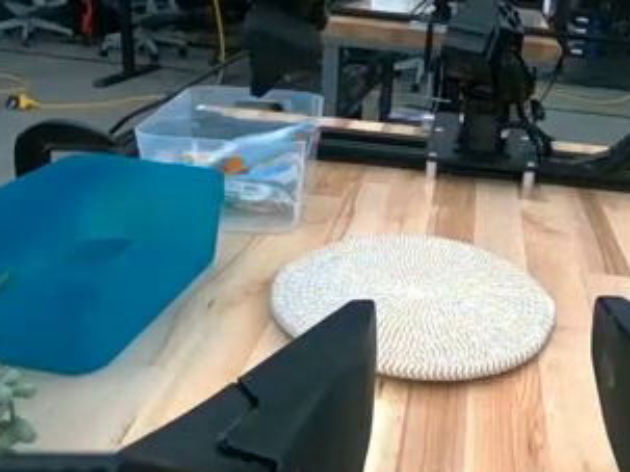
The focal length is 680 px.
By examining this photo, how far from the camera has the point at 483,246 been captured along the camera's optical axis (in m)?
0.570

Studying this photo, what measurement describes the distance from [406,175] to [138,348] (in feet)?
1.284

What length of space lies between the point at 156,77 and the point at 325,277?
3.852m

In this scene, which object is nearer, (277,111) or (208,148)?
(208,148)

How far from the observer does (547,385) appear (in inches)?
15.40

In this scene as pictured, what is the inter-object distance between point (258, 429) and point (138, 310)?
381mm

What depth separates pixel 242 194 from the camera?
614mm

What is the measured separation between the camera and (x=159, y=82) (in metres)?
4.023

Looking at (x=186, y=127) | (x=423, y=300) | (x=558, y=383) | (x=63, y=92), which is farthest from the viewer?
(x=63, y=92)

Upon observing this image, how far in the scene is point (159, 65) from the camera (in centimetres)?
434.2

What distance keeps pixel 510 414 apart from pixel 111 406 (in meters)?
0.216

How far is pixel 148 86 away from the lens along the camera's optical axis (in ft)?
12.941

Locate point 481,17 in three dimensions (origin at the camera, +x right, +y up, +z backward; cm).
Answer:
(17.1, 22.6, -67.1)

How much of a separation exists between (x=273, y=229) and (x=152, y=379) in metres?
0.220

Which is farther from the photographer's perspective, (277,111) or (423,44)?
(423,44)

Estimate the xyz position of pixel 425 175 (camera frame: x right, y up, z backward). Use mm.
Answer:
(123, 67, -737)

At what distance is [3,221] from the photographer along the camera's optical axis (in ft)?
1.575

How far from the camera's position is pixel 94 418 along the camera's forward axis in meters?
0.373

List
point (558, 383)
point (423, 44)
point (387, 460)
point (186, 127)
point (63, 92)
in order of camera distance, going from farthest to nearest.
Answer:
point (63, 92) → point (423, 44) → point (186, 127) → point (558, 383) → point (387, 460)

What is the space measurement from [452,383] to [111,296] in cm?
19.9

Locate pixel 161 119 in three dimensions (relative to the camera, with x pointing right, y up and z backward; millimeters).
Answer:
(-138, 108, -649)

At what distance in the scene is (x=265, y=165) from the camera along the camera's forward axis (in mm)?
636

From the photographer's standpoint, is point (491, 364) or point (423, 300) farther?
point (423, 300)
